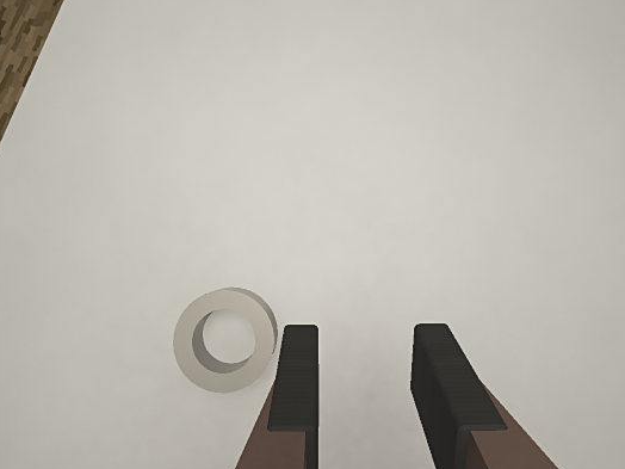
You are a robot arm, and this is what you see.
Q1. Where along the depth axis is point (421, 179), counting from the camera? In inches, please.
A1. 8.8

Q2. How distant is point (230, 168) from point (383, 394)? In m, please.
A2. 0.152

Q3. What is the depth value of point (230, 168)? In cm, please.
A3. 22.5

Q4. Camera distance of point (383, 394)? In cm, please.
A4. 21.7

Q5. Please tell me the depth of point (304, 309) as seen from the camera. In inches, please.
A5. 8.7

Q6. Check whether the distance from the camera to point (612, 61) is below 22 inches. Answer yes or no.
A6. yes

